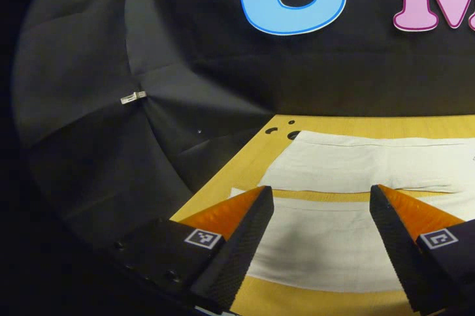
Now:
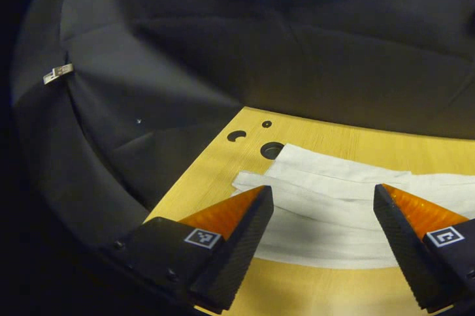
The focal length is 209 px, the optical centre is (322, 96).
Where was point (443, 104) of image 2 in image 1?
[403, 86]
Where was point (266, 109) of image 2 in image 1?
[291, 114]
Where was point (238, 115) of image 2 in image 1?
[270, 121]
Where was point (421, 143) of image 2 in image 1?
[402, 119]
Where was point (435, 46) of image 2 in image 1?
[376, 49]
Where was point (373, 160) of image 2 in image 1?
[363, 132]
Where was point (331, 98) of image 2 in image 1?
[329, 96]
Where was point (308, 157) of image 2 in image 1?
[319, 134]
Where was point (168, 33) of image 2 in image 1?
[218, 68]
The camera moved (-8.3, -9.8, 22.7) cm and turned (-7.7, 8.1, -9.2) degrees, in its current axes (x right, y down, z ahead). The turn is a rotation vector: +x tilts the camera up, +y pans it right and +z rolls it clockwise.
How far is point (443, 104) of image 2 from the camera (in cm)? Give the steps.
In image 1: (403, 86)
Lens distortion: too large to triangulate
Estimated depth ≈ 37.4 cm
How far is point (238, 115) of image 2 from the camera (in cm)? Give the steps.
In image 1: (270, 121)
Lens distortion: too large to triangulate
Estimated depth ≈ 49.8 cm
